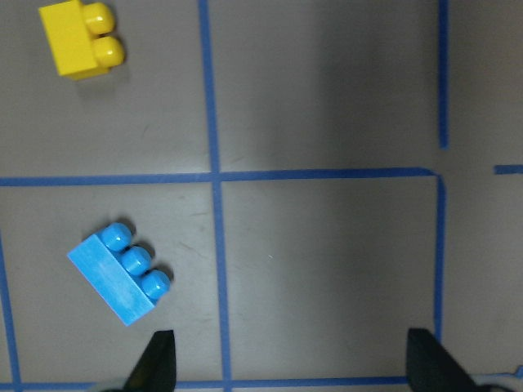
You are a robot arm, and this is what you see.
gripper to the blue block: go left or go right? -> left
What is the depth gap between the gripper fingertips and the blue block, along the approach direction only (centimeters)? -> 20.6
